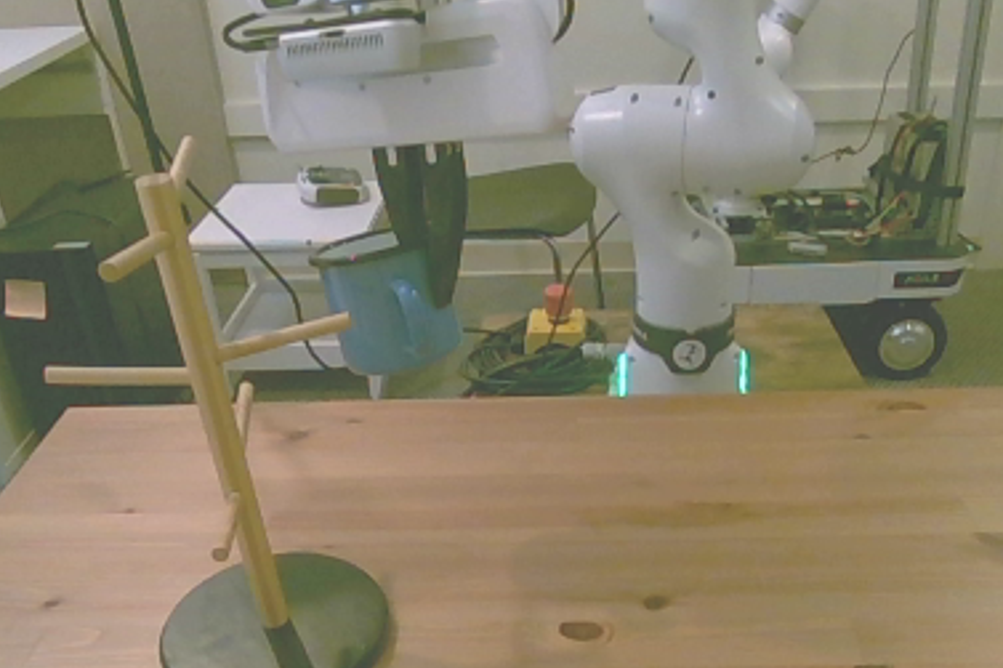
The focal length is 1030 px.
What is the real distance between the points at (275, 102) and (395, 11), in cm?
10.9
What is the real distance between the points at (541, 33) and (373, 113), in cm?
11.8
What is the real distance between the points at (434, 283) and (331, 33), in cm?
15.6
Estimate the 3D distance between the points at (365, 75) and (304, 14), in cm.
4.8
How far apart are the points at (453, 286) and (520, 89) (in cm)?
13.8
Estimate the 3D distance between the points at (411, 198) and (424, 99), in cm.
6.1
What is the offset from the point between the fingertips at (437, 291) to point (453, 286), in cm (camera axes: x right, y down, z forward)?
1.0, -0.3, -0.2
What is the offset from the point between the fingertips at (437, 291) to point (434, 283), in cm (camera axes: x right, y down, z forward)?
0.0, -0.2, -1.4
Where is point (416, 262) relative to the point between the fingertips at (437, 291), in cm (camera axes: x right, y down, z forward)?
-1.2, -1.6, -1.5
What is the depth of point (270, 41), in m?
0.62
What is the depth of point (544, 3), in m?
0.56
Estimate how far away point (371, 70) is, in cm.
60.5
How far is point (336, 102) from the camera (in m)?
0.62
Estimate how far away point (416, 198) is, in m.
0.64
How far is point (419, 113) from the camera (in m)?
0.60
